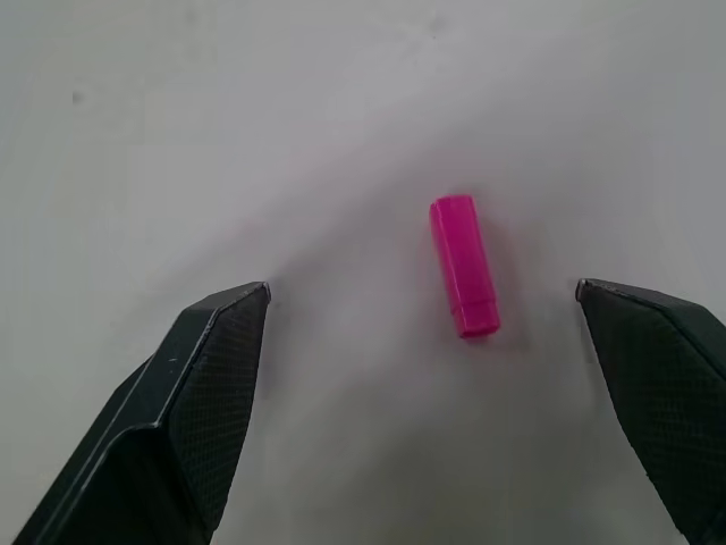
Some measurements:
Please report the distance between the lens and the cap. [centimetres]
Relative to the camera, the cap sits at a depth of 9.9 cm.

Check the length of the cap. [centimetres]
The longest side of the cap is approximately 3.3 cm.

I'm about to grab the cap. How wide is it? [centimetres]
The true width of the cap is 1.0 cm.

